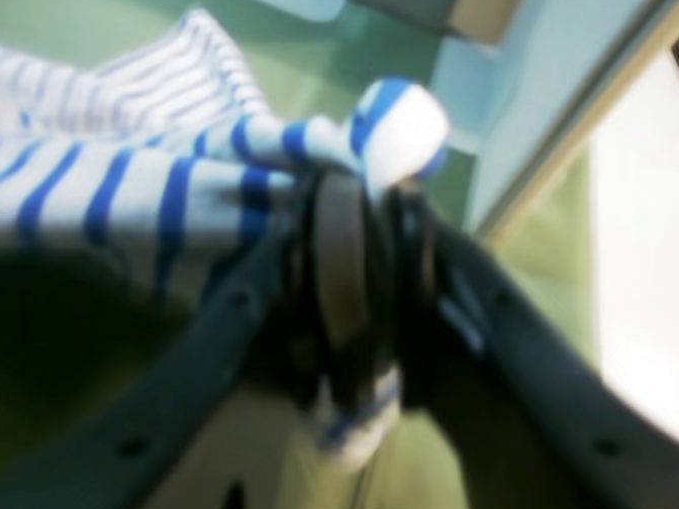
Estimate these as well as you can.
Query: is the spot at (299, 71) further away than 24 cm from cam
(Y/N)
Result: Y.
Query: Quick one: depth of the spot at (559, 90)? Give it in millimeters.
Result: 359
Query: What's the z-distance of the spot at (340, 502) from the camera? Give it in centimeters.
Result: 33
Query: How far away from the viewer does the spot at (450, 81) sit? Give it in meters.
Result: 0.56
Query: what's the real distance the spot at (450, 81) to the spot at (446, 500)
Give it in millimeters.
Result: 402
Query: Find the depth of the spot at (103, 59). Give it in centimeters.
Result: 47
